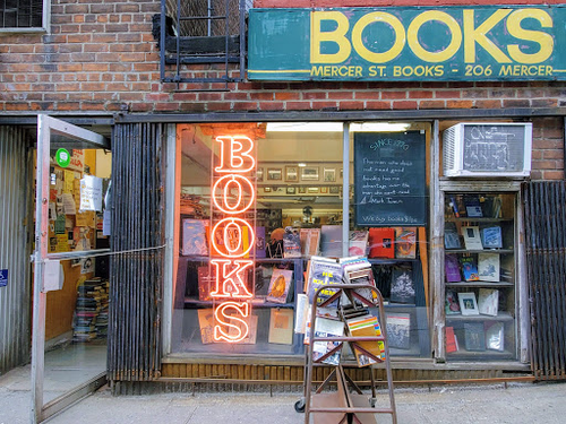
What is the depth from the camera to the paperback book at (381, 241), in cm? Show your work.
Opposite edges: (381, 227), (381, 258)
Real size across the line of sight ≈ 35.2 cm
Apparent size = 258 - 227 = 31 px
Focal length ≈ 410 px
Distance from the camera = focal length · real size / apparent size = 410 · 35.2 / 31 = 465.5 cm
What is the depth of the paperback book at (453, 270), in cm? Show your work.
Opposite edges: (451, 254), (454, 282)
Real size across the line of sight ≈ 31.9 cm
Apparent size = √((454 - 451)² + (282 - 254)²) = 28 px
Distance from the camera = focal length · real size / apparent size = 410 · 31.9 / 28 = 467.1 cm
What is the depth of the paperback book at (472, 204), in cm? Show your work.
Opposite edges: (473, 194), (473, 218)
Real size across the line of sight ≈ 26.7 cm
Apparent size = 218 - 194 = 24 px
Distance from the camera = focal length · real size / apparent size = 410 · 26.7 / 24 = 456.1 cm
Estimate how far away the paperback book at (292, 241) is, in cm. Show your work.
Opposite edges: (290, 226), (292, 257)
Real size across the line of sight ≈ 35.8 cm
Apparent size = √((292 - 290)² + (257 - 226)²) = 31 px
Distance from the camera = focal length · real size / apparent size = 410 · 35.8 / 31 = 473.5 cm
